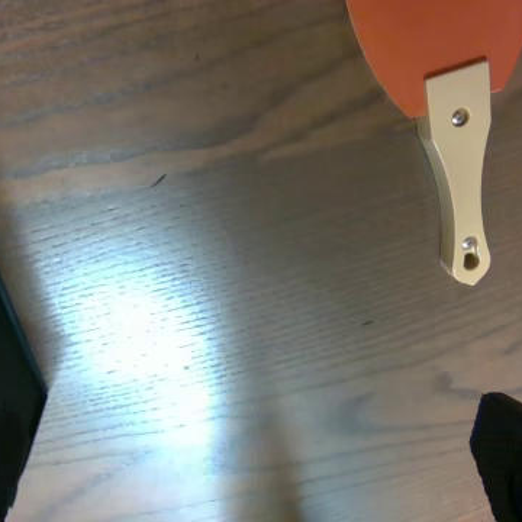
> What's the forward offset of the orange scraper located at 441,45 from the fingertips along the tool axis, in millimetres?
Approximately 182 mm.
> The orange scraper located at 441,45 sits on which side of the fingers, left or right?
Right.
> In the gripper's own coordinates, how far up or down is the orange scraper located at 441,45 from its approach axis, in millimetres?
71 mm up.
